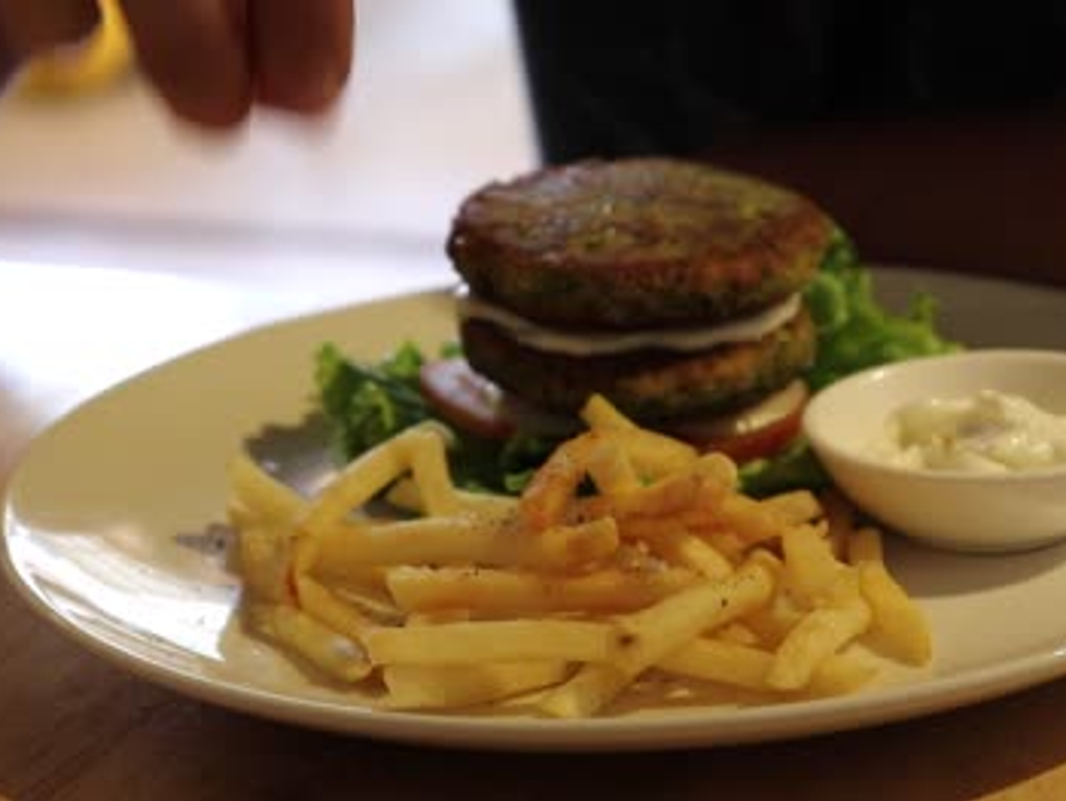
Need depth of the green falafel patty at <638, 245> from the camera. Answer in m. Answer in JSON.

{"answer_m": 0.625}

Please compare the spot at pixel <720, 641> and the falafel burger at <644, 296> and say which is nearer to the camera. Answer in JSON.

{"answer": "spot at pixel <720, 641>"}

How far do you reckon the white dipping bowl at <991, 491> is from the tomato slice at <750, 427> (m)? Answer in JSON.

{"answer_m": 0.082}

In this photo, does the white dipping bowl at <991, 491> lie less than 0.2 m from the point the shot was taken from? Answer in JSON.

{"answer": false}

